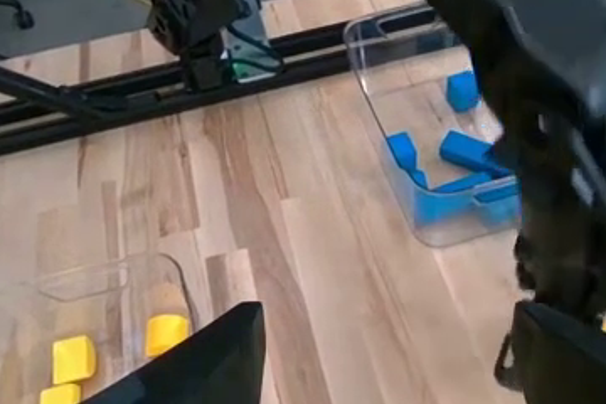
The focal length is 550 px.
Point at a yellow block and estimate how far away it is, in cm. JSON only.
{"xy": [73, 349], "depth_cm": 48.5}
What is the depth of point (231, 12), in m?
0.568
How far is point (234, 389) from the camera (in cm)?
8.6
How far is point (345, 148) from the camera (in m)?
0.630
